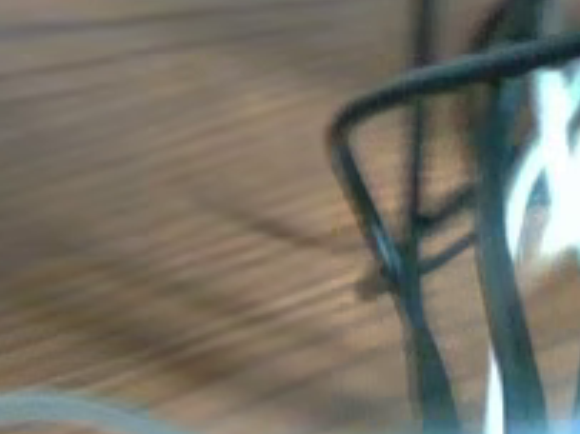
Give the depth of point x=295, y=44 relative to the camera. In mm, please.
377 millimeters

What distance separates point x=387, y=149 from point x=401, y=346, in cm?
8.0 centimeters

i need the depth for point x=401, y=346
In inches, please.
12.9 inches

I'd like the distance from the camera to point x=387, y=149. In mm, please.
362 millimeters

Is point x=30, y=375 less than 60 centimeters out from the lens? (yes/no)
yes

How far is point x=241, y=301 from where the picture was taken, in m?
0.328 meters

